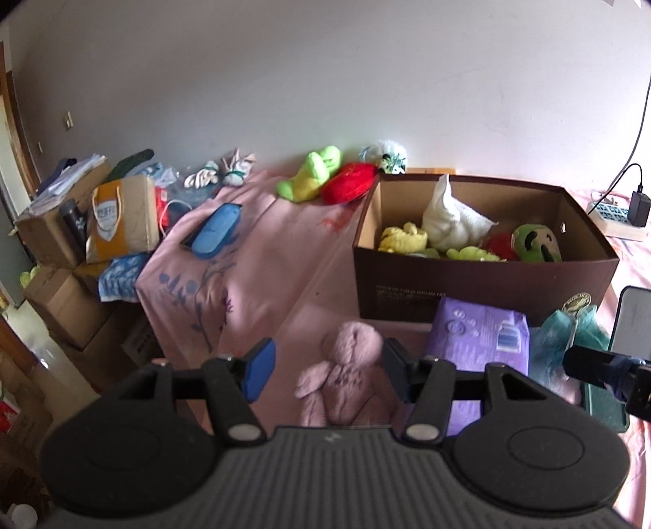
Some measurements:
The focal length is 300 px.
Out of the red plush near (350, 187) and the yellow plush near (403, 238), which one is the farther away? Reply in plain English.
Looking at the red plush near (350, 187) and the yellow plush near (403, 238), the one further back is the red plush.
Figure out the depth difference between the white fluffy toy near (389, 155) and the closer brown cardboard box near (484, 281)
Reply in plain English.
The white fluffy toy near (389, 155) is farther from the camera than the brown cardboard box near (484, 281) by 37.7 cm.
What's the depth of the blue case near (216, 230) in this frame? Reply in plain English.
The z-distance from the camera to the blue case near (216, 230) is 58.0 cm.
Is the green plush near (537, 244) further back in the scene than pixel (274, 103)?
No
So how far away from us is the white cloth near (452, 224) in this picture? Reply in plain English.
Relative to the camera, the white cloth near (452, 224) sits at a depth of 41.2 cm.
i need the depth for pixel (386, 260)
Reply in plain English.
Relative to the camera, pixel (386, 260) sits at a depth of 29.9 cm.
